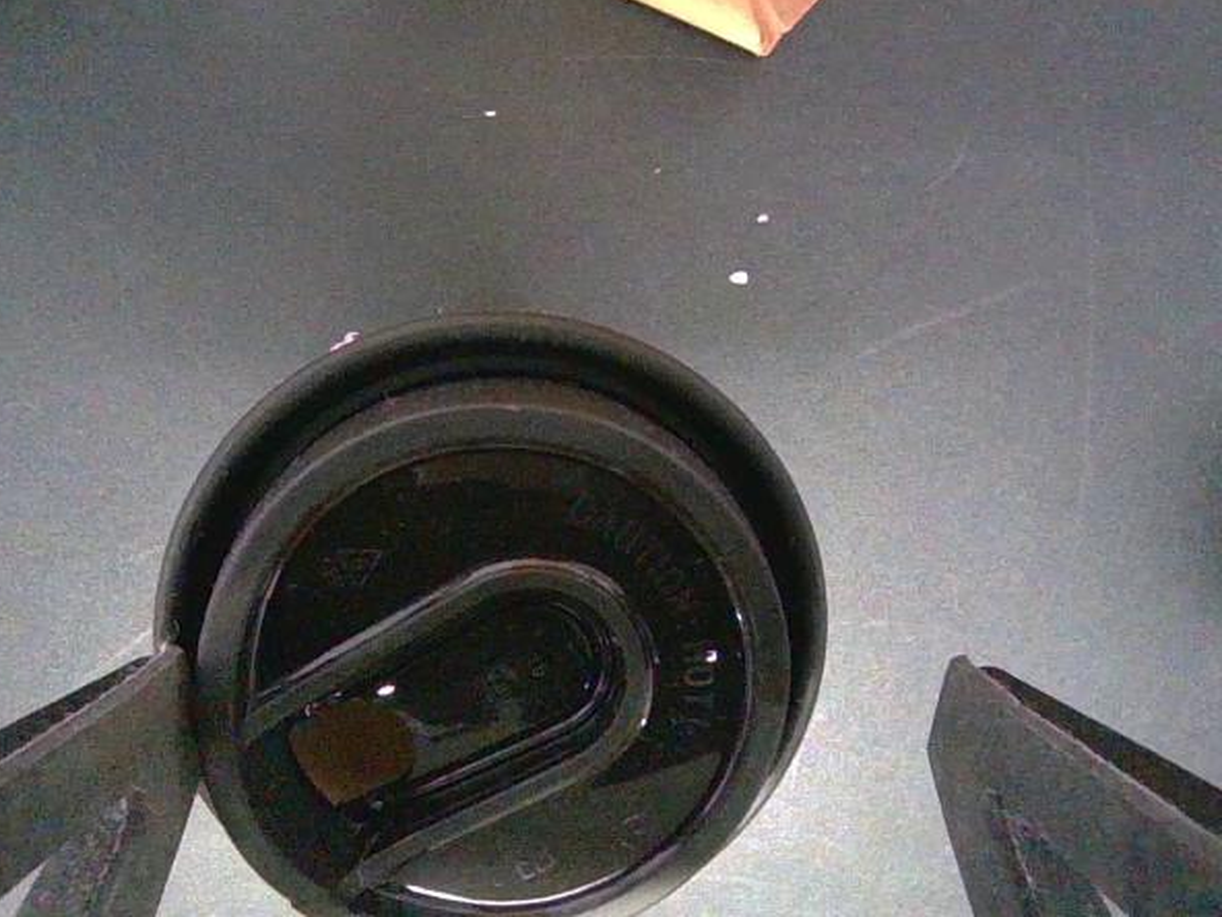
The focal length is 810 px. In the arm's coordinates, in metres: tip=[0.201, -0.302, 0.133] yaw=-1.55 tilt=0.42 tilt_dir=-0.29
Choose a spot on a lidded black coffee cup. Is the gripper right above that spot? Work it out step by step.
Lidded black coffee cup: pixel (498, 616)
Spot straight below the gripper: (562, 688)
Error right in the image ≈ -0.009 m
Error up in the image ≈ 0.009 m
Image right, in the arm's axes = (cos(yaw), sin(yaw)) = (cos(-1.55), sin(-1.55)) = (0.021, -1.000)
Image up, in the arm's axes = (-sin(yaw), cos(yaw)) = (1.000, 0.021)
Move = error right × image right + error up × image up = -0.009 × (0.021, -1.000) + 0.009 × (1.000, 0.021) = (0.009, 0.009) m
Goal = tip + move = (0.201, -0.302) + (0.009, 0.009) = (0.210, -0.293) m
Distance to move = √(0.009² + 0.009²) = 0.013 m
Lined up (within 0.02 m)? 0.013 < 0.02, so yes
